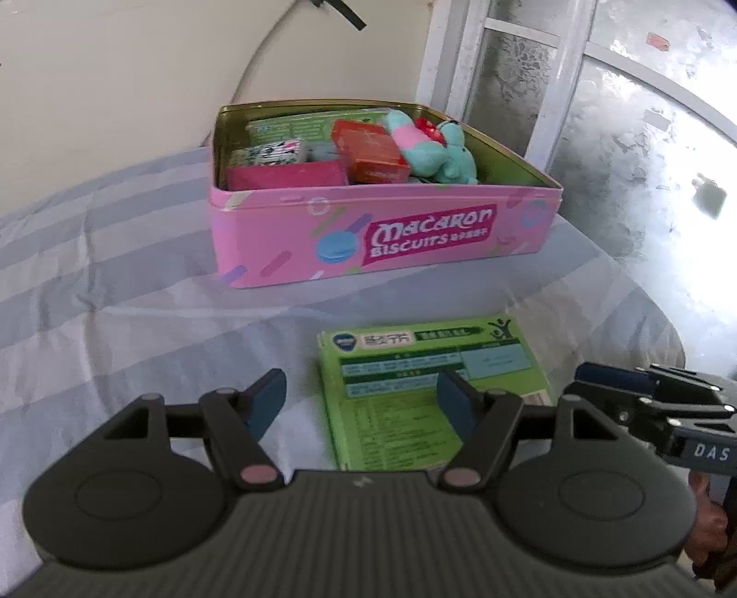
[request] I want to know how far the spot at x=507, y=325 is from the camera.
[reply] 20.5 centimetres
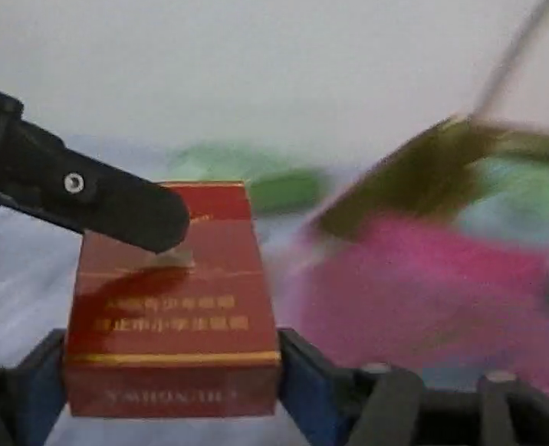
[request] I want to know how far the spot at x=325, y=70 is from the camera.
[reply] 56.4 centimetres
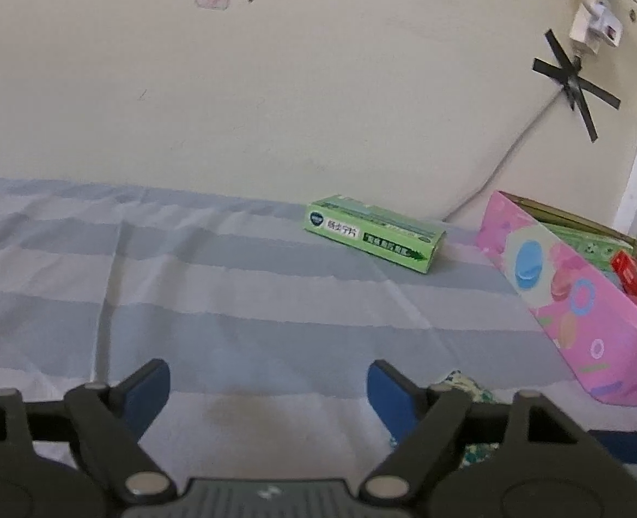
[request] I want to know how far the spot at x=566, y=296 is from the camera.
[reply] 29.4 centimetres
